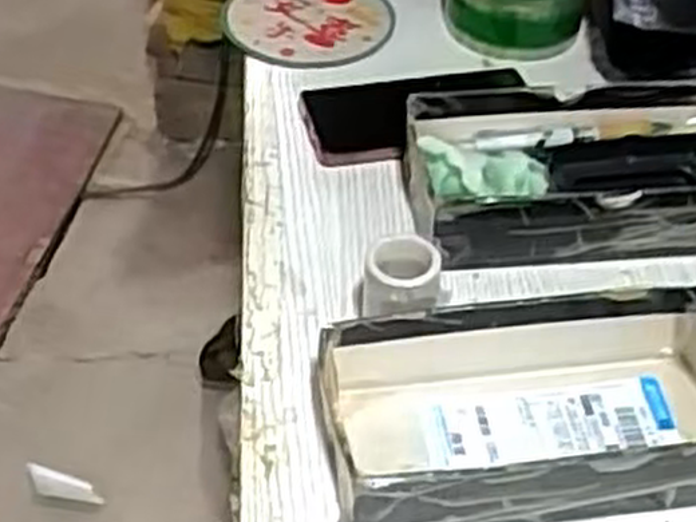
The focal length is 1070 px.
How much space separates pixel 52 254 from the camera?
1.779 meters

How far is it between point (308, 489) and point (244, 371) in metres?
0.085

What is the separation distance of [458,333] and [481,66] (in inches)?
12.37

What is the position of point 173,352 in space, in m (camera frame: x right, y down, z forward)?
(-0.266, 0.140, 1.631)

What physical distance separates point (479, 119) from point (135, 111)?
155.6cm

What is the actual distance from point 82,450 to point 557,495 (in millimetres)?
1134

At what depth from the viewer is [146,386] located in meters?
1.605

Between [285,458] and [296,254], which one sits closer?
[285,458]

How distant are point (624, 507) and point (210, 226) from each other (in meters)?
1.384

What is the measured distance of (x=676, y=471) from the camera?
51.0 centimetres

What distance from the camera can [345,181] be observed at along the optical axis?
721mm

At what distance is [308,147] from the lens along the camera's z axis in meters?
0.732

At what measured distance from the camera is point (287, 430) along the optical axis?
565mm

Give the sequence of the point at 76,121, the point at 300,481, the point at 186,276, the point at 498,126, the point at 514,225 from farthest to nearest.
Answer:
the point at 76,121
the point at 186,276
the point at 498,126
the point at 514,225
the point at 300,481

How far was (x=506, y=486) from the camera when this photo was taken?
49.6cm

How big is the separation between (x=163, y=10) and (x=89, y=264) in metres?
0.532

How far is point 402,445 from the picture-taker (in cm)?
55.6

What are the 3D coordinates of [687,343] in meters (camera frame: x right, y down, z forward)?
(0.189, 0.046, 0.593)

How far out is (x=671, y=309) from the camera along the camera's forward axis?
578mm

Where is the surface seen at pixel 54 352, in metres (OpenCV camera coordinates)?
(-0.448, 0.140, 1.635)

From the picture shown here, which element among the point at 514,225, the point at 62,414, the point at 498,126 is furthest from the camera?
the point at 62,414

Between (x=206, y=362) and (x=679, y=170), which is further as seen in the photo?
(x=206, y=362)

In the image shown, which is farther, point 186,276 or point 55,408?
point 186,276
